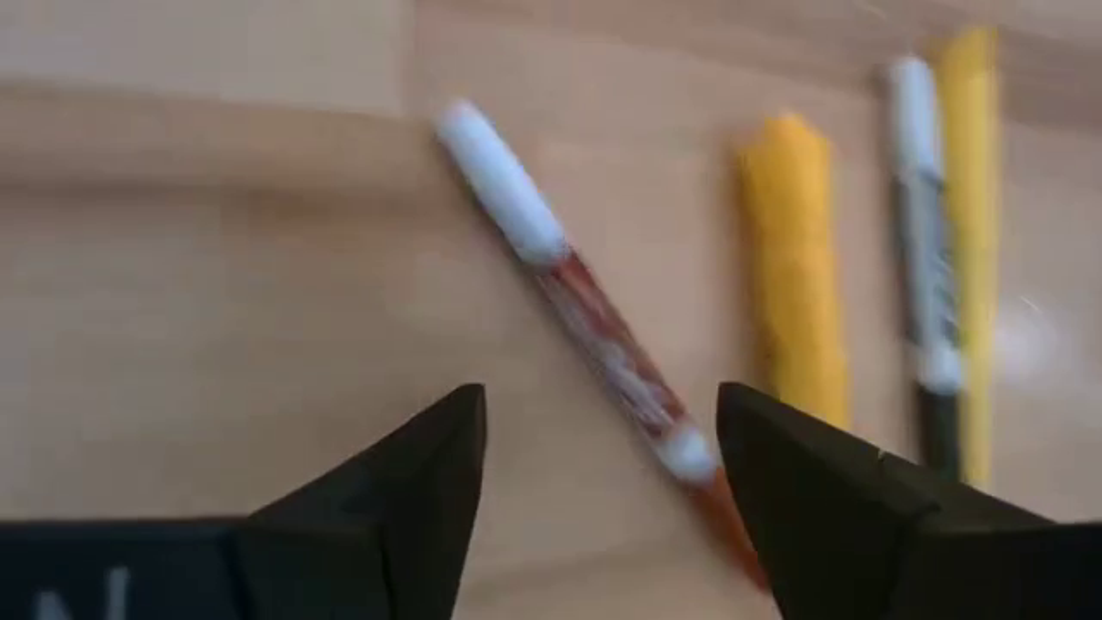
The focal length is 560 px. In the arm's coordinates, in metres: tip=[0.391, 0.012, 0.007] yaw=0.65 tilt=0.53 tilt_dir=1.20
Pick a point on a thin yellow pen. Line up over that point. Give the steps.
Thin yellow pen: at (973, 205)
Where the gripper would land: (569, 396)
Error right in the image ≈ 0.119 m
Error up in the image ≈ 0.046 m
Image right, in the arm's axes = (cos(yaw), sin(yaw)) = (cos(0.65), sin(0.65)) = (0.796, 0.605)
Image up, in the arm's axes = (-sin(yaw), cos(yaw)) = (-0.605, 0.796)
Move = error right × image right + error up × image up = 0.119 × (0.796, 0.605) + 0.046 × (-0.605, 0.796) = (0.067, 0.109) m
New position = tip + move = (0.391, 0.012) + (0.067, 0.109) = (0.458, 0.121) m
Distance to move = √(0.067² + 0.109²) = 0.128 m
Already lined up (within 0.02 m)? 0.128 ≥ 0.02, so no
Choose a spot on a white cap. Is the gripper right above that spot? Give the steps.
White cap: at (507, 186)
Where the gripper would land: (569, 396)
Error right in the image ≈ -0.017 m
Error up in the image ≈ 0.043 m
Image right, in the arm's axes = (cos(yaw), sin(yaw)) = (cos(0.65), sin(0.65)) = (0.796, 0.605)
Image up, in the arm's axes = (-sin(yaw), cos(yaw)) = (-0.605, 0.796)
Move = error right × image right + error up × image up = -0.017 × (0.796, 0.605) + 0.043 × (-0.605, 0.796) = (-0.040, 0.024) m
New position = tip + move = (0.391, 0.012) + (-0.040, 0.024) = (0.351, 0.036) m
Distance to move = √((-0.040)² + 0.024²) = 0.047 m
Lined up (within 0.02 m)? 0.047 ≥ 0.02, so no
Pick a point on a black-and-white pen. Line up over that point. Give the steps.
Black-and-white pen: at (923, 224)
Where the gripper would land: (569, 396)
Error right in the image ≈ 0.104 m
Error up in the image ≈ 0.041 m
Image right, in the arm's axes = (cos(yaw), sin(yaw)) = (cos(0.65), sin(0.65)) = (0.796, 0.605)
Image up, in the arm's axes = (-sin(yaw), cos(yaw)) = (-0.605, 0.796)
Move = error right × image right + error up × image up = 0.104 × (0.796, 0.605) + 0.041 × (-0.605, 0.796) = (0.058, 0.096) m
New position = tip + move = (0.391, 0.012) + (0.058, 0.096) = (0.449, 0.108) m
Distance to move = √(0.058² + 0.096²) = 0.112 m
Already lined up (within 0.02 m)? 0.112 ≥ 0.02, so no
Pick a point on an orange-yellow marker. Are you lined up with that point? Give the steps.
Orange-yellow marker: at (792, 259)
Where the gripper would land: (569, 396)
Error right in the image ≈ 0.048 m
Error up in the image ≈ 0.030 m
Image right, in the arm's axes = (cos(yaw), sin(yaw)) = (cos(0.65), sin(0.65)) = (0.796, 0.605)
Image up, in the arm's axes = (-sin(yaw), cos(yaw)) = (-0.605, 0.796)
Move = error right × image right + error up × image up = 0.048 × (0.796, 0.605) + 0.030 × (-0.605, 0.796) = (0.020, 0.053) m
New position = tip + move = (0.391, 0.012) + (0.020, 0.053) = (0.411, 0.065) m
Distance to move = √(0.020² + 0.053²) = 0.057 m
Lined up (within 0.02 m)? 0.057 ≥ 0.02, so no
